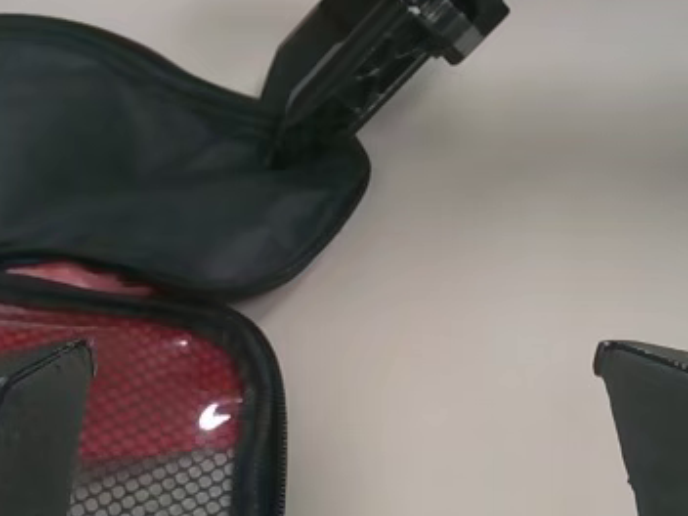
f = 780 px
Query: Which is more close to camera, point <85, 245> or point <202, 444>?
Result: point <202, 444>
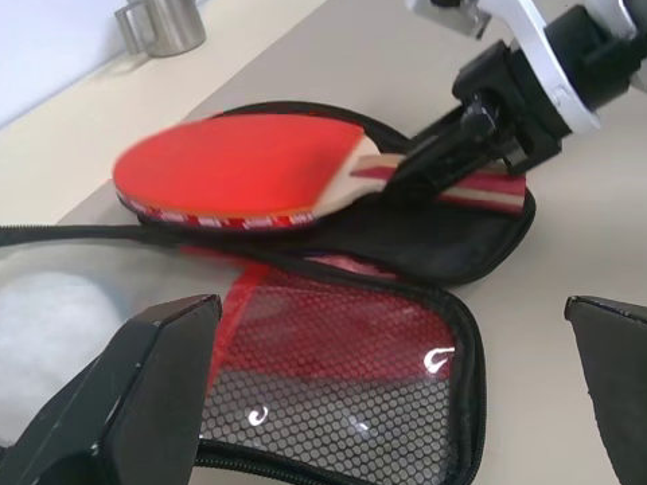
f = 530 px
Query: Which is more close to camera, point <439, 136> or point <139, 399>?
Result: point <139, 399>
